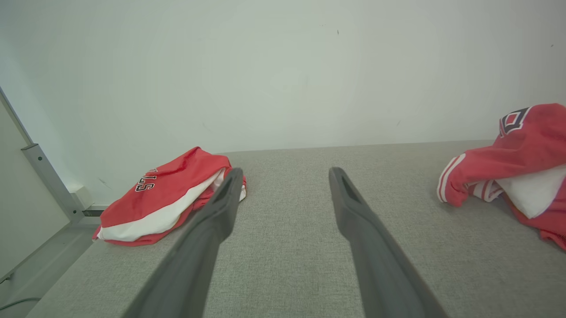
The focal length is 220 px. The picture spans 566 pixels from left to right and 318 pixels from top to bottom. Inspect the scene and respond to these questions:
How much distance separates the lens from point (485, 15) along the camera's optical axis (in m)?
0.49

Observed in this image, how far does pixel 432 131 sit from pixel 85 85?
108.9 centimetres

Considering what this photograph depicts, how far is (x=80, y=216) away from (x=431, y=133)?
1271mm

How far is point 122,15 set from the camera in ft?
1.81

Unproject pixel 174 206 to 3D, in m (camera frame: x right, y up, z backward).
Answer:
(-0.153, -0.051, -0.293)

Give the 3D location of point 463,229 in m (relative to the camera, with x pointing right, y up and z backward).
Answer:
(0.210, -0.070, -0.243)

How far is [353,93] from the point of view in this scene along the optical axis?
0.60 metres

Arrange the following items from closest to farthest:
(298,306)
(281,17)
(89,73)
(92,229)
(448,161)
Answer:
(298,306)
(448,161)
(281,17)
(89,73)
(92,229)

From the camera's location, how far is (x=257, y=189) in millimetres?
356

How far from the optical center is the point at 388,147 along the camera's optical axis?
45.7 centimetres

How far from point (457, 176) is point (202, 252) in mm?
305

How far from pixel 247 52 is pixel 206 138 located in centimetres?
29.3

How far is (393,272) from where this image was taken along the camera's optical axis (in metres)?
0.06

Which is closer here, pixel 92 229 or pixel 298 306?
pixel 298 306

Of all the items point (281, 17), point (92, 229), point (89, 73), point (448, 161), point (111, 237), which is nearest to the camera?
point (111, 237)

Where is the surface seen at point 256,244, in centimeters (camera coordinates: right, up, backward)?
(-3.4, -9.1, -25.9)

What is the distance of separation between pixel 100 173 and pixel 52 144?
0.656ft

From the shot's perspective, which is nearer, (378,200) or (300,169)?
(378,200)

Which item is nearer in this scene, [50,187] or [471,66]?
[471,66]

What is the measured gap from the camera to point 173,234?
286 millimetres

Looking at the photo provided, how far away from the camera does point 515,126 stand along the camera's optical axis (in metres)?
0.24

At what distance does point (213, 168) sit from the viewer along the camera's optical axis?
0.33m

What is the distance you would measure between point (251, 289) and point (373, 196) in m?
0.20
